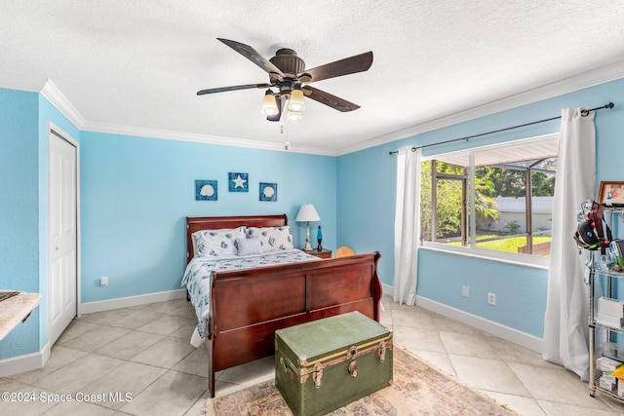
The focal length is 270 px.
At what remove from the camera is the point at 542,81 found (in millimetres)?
2334

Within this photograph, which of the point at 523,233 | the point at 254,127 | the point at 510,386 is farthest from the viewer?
the point at 254,127

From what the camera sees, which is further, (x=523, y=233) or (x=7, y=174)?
(x=523, y=233)

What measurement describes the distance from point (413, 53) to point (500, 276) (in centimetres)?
237

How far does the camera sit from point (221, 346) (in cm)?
202

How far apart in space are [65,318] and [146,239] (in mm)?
1182

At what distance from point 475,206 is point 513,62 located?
1.62 m

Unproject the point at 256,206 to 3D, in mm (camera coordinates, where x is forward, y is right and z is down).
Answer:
(4566, -926, -33)

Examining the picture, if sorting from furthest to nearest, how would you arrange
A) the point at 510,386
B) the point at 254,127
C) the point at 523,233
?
the point at 254,127
the point at 523,233
the point at 510,386

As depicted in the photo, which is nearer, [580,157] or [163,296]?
[580,157]

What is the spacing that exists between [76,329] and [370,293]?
10.6 feet

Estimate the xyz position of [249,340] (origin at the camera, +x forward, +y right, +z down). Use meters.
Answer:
(2.12, -0.49, 1.03)

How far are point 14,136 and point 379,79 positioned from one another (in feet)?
10.1

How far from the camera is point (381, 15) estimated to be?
59.8 inches

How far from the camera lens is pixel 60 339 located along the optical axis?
2.77 metres

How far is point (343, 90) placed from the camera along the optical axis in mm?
2490

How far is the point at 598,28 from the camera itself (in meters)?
1.65

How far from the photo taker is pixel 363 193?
183 inches

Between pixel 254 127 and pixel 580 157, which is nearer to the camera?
pixel 580 157

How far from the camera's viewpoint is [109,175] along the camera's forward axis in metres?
3.56

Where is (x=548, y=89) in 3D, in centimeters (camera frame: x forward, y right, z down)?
(242, 211, -106)

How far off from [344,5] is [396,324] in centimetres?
304

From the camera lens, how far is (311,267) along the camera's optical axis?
2.40 meters
